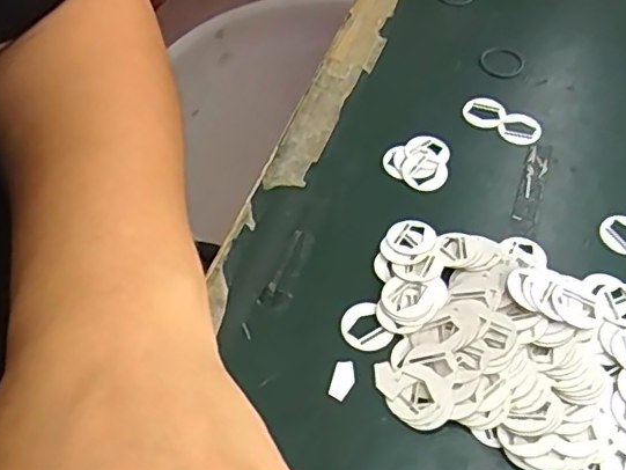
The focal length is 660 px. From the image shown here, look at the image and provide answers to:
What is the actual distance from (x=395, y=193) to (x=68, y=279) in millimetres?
127

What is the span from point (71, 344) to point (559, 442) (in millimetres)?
141

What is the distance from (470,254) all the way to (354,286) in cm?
4.3

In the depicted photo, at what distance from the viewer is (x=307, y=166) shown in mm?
267

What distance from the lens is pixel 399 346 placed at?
217 millimetres

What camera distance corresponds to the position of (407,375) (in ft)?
0.68

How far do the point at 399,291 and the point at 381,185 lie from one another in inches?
2.06

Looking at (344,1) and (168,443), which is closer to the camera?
(168,443)

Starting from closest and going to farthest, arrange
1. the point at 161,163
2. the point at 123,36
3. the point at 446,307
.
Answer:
the point at 446,307, the point at 161,163, the point at 123,36

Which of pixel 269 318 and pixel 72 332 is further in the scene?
pixel 269 318

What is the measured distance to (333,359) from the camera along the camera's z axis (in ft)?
0.71

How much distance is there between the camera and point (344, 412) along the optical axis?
206 millimetres

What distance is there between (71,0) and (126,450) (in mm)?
202

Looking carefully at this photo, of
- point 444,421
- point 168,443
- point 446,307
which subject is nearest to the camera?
point 168,443

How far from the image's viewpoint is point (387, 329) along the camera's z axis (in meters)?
0.22

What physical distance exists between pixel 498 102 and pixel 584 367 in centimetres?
12.8

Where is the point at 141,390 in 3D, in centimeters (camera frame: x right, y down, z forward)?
(-4.2, 3.8, 16.3)

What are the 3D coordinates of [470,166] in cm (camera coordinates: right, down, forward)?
(6.4, -2.8, 26.6)

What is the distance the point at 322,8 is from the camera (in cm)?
83.7

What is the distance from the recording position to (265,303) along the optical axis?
230 millimetres

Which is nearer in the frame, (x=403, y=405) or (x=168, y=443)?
(x=168, y=443)

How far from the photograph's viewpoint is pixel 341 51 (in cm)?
30.8

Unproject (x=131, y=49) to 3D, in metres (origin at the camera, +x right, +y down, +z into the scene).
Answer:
(-0.075, -0.077, 0.278)
